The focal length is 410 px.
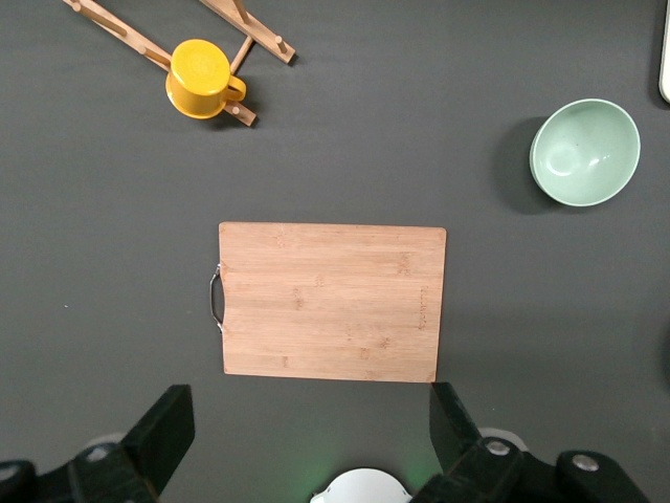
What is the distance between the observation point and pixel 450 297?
2.006 ft

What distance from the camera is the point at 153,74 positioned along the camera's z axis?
573 millimetres

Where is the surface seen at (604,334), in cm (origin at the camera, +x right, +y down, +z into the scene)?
(40.6, 12.0, 61.3)

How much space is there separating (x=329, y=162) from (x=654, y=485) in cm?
73.3

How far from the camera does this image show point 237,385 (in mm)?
653

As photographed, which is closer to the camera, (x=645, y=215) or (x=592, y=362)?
(x=645, y=215)

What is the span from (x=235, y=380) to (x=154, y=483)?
0.558 m

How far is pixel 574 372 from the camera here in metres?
0.625

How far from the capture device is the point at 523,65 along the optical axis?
551 millimetres

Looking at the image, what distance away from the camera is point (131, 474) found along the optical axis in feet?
0.304

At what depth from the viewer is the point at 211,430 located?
26.39 inches

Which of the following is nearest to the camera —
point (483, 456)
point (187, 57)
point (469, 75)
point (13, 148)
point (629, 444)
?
point (483, 456)

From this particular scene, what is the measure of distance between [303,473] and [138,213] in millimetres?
498

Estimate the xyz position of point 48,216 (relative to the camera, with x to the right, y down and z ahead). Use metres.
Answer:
(-0.443, -0.061, 0.616)

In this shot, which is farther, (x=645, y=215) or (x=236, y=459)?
(x=236, y=459)

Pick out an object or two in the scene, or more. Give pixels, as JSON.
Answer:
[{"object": "tray", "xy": [666, 51]}]

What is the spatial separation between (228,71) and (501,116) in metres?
0.370

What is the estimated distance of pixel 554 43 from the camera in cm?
54.4
